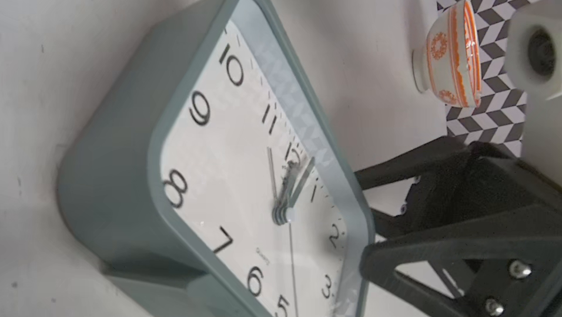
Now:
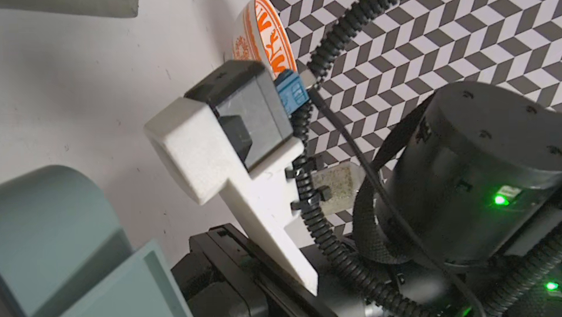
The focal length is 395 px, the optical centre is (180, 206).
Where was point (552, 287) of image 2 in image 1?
out of view
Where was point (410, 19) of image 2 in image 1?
out of view
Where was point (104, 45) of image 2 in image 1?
out of view
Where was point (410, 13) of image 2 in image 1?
out of view
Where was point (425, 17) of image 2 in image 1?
out of view
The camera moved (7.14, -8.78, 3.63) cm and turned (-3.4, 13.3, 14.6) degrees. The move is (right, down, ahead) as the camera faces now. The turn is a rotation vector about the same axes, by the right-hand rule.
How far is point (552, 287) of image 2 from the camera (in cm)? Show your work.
Same point in image 1: out of view, so can't triangulate
Estimated depth ≈ 18.9 cm
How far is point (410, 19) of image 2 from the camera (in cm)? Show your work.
Same point in image 1: out of view, so can't triangulate
Estimated depth ≈ 59.9 cm
